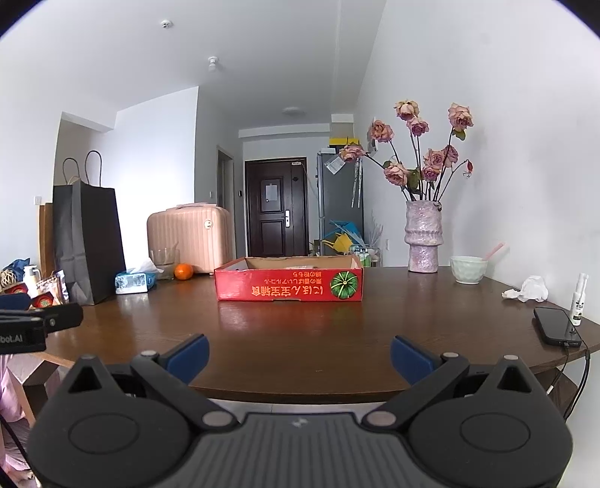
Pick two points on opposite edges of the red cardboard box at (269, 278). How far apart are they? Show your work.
Real size ≈ 31.5 cm
Edge pixels: (214, 278), (363, 278)
Size in pixels = 363 - 214 = 149 px
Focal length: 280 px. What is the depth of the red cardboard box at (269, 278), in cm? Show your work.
Depth = focal length · real size / size in pixels = 280 · 31.5 / 149 = 59.2 cm
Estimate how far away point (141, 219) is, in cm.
297.1
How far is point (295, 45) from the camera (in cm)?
202.7
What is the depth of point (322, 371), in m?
0.31
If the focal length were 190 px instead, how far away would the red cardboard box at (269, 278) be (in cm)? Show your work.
Depth = focal length · real size / size in pixels = 190 · 31.5 / 149 = 40.2 cm
